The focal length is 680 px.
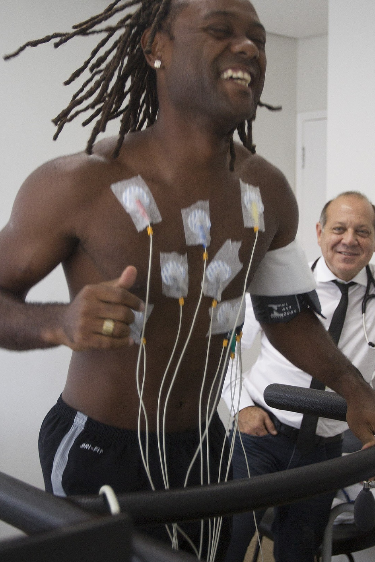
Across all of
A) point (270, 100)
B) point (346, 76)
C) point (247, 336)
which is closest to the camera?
point (247, 336)

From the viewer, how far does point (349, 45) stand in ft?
11.2

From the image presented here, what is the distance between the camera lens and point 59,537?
1.51 feet

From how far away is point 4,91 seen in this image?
367 cm

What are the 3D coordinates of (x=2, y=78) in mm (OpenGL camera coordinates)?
(-993, 1087, -3658)

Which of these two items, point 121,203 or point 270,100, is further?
point 270,100

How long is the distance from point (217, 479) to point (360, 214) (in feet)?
5.05

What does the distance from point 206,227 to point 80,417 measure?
455 mm

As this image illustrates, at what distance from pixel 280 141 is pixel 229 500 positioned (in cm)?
432

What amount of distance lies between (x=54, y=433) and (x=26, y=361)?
2.48 m

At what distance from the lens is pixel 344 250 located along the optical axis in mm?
2648

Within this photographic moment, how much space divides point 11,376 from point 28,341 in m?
2.76

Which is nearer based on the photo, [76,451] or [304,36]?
[76,451]

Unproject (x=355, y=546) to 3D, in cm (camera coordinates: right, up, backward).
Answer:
(62, -97, -245)

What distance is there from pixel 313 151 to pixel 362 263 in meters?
2.47

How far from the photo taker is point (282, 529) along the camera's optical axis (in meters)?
2.43

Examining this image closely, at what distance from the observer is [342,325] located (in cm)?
261

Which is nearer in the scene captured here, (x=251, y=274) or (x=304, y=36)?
(x=251, y=274)

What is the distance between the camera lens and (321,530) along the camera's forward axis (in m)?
2.45

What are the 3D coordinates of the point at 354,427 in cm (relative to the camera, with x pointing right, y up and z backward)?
(32, -28, -129)

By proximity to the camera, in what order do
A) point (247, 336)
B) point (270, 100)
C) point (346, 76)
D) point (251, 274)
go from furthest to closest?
1. point (270, 100)
2. point (346, 76)
3. point (247, 336)
4. point (251, 274)

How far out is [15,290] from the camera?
48.0 inches

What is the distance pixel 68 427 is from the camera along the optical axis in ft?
4.47
